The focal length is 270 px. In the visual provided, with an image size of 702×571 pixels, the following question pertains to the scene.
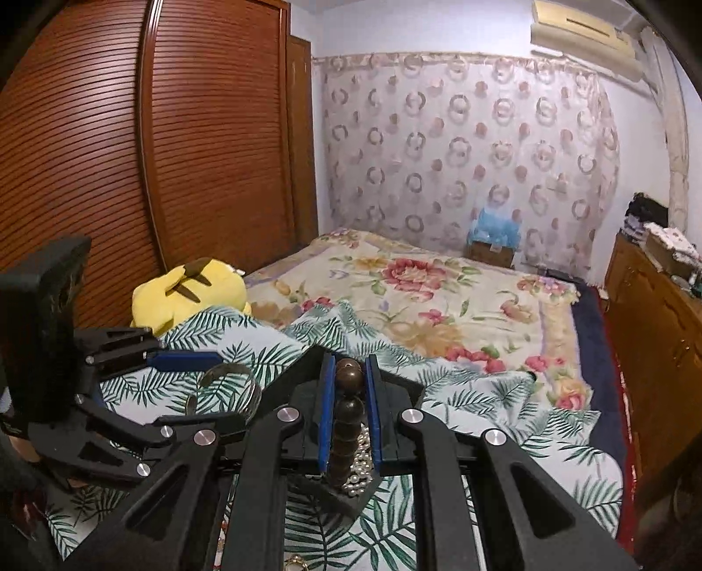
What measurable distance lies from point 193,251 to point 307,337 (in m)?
0.590

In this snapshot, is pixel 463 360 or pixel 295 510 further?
pixel 463 360

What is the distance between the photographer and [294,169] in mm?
1237

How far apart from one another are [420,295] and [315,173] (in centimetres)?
166.2

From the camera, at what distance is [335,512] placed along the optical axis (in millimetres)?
175

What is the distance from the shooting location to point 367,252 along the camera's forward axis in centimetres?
130.0

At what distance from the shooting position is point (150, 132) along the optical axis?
571 millimetres

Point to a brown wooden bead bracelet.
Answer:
(349,413)

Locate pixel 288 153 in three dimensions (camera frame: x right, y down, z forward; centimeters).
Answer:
(-29.9, -69.5, 116.9)

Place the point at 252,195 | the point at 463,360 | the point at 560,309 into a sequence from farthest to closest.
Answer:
the point at 252,195, the point at 560,309, the point at 463,360

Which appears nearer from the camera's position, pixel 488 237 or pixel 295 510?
pixel 295 510

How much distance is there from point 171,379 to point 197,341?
0.271ft

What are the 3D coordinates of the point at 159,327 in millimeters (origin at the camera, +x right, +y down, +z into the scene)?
(-463, 75, 539)

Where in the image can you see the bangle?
[228,382]

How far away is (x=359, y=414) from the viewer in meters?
0.114

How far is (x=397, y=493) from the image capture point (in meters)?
0.188

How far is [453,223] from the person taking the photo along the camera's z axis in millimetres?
1851

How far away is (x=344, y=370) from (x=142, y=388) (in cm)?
35.3

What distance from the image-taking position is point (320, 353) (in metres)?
0.281
